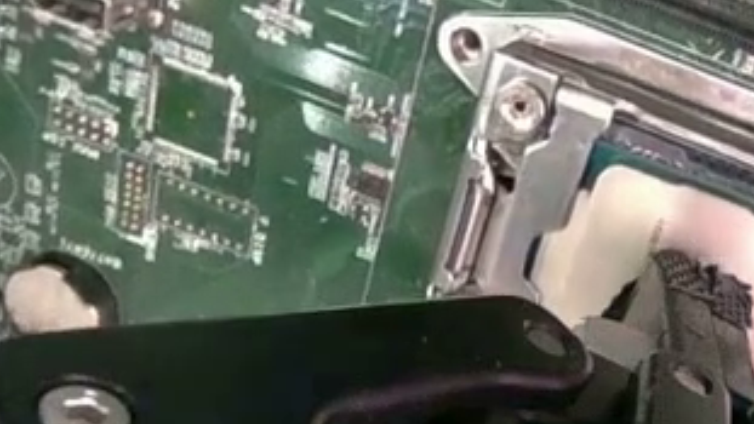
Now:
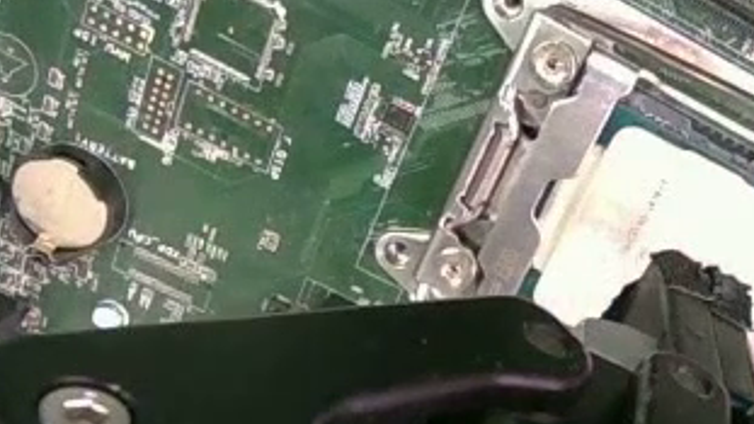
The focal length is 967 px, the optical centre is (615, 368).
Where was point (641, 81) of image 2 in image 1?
[619, 113]
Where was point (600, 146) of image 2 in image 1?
[584, 191]
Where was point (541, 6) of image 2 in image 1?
[501, 44]
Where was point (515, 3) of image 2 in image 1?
[474, 45]
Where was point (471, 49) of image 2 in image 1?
[436, 101]
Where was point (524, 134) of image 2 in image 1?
[502, 187]
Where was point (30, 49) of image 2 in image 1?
[5, 158]
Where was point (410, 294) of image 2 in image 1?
hidden
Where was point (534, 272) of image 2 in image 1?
hidden
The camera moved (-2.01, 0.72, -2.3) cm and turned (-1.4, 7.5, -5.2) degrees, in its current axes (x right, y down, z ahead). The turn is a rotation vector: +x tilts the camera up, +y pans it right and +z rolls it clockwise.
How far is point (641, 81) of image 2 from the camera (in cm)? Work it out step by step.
In image 1: (619, 113)
Lens distortion: small
Without the rotation = (619, 113) rotated by (1.4, -7.5, 5.2) degrees = (516, 81)
Disparity in x = 516 - 641 = -125 px
Pixels from centre = 516 - 615 = -99 px
Depth = (focal length * move right - pixels from centre * move ahead) / disparity = (967 * (-2.01) - (-99) * (-2.3)) / (-125) = (-1943.67 - 227.7) / (-125) = -2171.37 / (-125) = 17.4 cm
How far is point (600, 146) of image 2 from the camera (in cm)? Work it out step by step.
In image 1: (584, 191)
Lens distortion: small
Without the rotation = (584, 191) rotated by (1.4, -7.5, 5.2) degrees = (473, 156)
Disparity in x = 473 - 600 = -127 px
Pixels from centre = 473 - 615 = -142 px
Depth = (focal length * move right - pixels from centre * move ahead) / disparity = (967 * (-2.01) - (-142) * (-2.3)) / (-127) = (-1943.67 - 326.6) / (-127) = -2270.27 / (-127) = 17.9 cm
